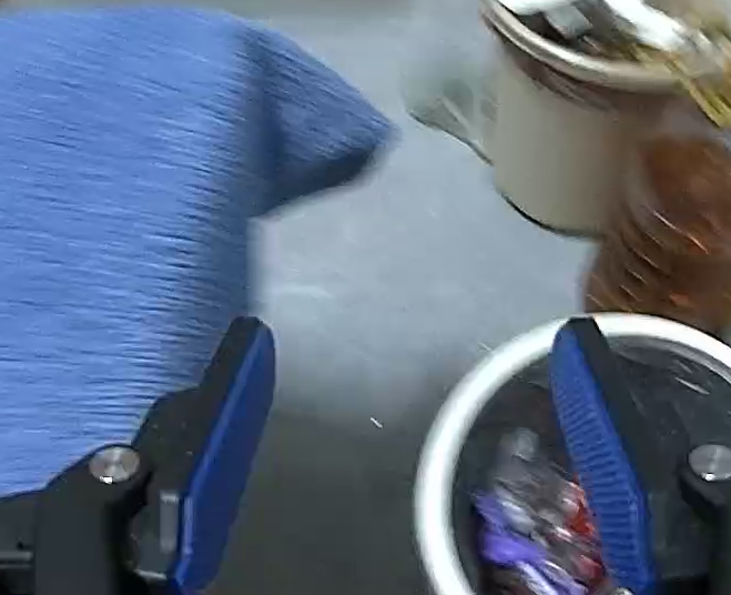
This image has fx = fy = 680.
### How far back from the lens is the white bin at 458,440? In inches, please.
15.4 inches.

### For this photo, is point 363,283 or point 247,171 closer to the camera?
Point 247,171.

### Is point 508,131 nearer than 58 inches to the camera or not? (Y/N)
Y.

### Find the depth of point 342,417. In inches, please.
27.1 inches.

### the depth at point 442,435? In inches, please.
15.5 inches.

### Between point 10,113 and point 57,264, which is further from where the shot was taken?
Point 10,113.

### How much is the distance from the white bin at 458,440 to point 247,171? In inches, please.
8.1 inches.

